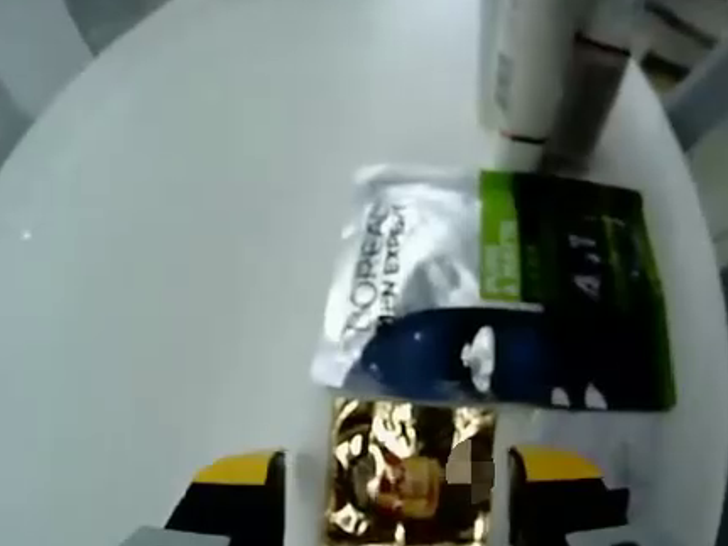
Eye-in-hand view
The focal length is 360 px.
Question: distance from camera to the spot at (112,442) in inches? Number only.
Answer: 5.6

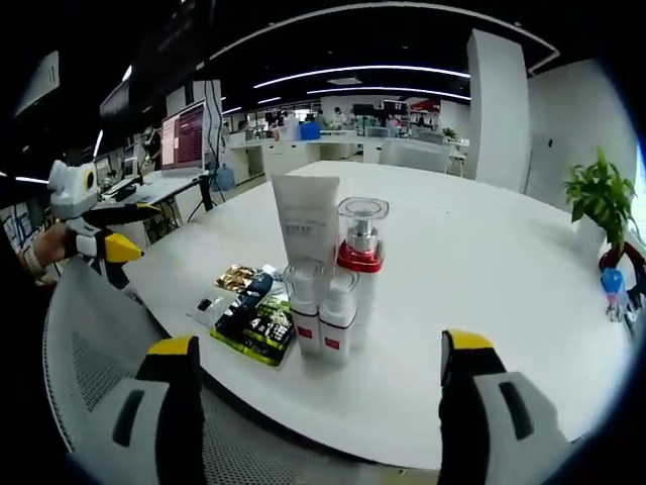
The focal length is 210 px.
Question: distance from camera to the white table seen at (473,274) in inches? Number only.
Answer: 12.0

